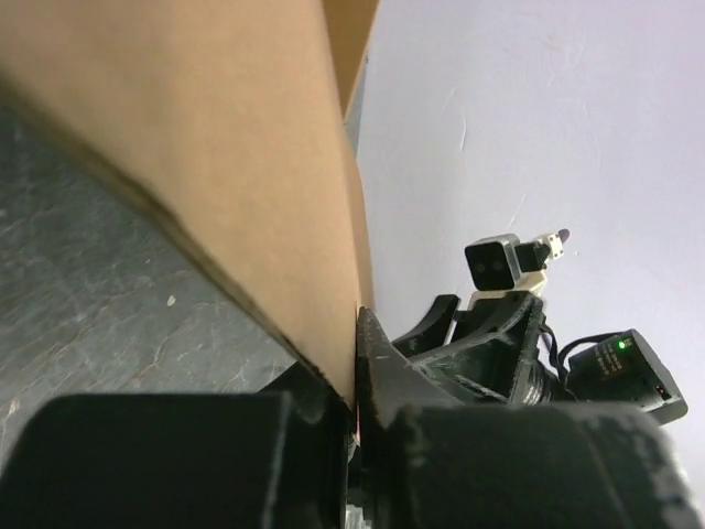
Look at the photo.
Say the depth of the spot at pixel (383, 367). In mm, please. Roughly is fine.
approx. 95 millimetres

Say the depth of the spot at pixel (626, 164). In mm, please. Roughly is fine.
approx. 658 millimetres

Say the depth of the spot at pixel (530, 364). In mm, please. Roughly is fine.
approx. 275 millimetres

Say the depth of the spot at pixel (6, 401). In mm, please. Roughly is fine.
approx. 159 millimetres

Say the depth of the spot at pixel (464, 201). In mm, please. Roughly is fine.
approx. 703 millimetres

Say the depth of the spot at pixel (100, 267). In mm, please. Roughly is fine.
approx. 195 millimetres

